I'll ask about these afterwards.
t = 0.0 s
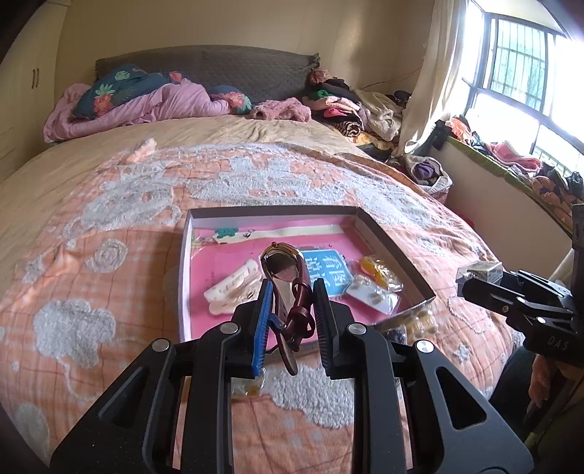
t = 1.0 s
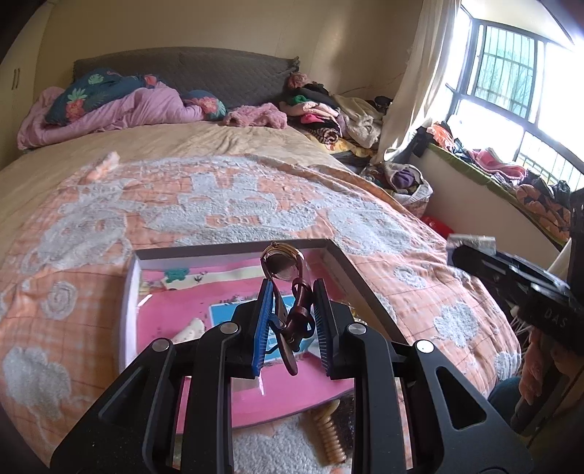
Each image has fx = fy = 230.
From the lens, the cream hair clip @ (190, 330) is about 19 centimetres away.
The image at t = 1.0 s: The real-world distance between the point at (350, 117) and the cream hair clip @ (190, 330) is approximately 181 centimetres.
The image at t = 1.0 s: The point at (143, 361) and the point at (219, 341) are 3 centimetres apart.
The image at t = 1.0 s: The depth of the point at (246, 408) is 16 centimetres.
